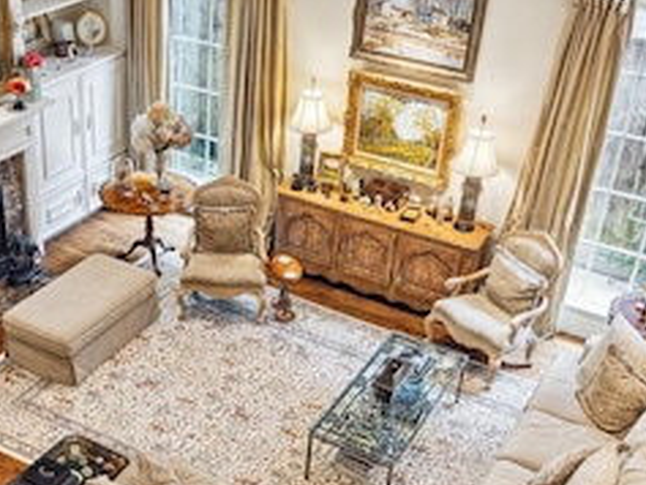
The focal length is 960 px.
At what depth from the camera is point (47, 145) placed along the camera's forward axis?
26.1 ft

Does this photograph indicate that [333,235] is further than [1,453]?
Yes

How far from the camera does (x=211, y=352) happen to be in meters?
7.08

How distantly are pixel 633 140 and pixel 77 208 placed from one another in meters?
4.68

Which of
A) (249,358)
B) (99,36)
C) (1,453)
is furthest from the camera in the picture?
(99,36)

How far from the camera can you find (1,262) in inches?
302

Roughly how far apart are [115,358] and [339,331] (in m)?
1.75

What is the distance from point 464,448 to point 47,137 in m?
4.21

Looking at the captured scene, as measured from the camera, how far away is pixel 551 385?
6.36 metres

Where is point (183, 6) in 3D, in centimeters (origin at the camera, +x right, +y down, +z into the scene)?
(-124, -207, 834)

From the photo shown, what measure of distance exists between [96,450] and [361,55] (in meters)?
3.76

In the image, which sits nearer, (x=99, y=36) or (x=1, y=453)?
(x=1, y=453)

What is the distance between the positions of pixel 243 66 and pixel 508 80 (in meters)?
2.15

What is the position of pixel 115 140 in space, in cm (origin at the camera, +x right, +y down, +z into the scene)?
(-198, -97, 890)

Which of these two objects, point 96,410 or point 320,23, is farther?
point 320,23

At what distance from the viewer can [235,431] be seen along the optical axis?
20.8 feet

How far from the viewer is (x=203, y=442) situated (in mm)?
6217

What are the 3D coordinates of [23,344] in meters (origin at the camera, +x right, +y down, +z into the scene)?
(-2.14, 0.73, 6.58)

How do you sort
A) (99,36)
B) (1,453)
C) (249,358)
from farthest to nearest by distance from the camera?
(99,36), (249,358), (1,453)

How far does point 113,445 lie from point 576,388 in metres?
2.95

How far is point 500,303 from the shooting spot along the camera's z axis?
705cm

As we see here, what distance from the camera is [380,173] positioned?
7817mm

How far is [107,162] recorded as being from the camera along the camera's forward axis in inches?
349
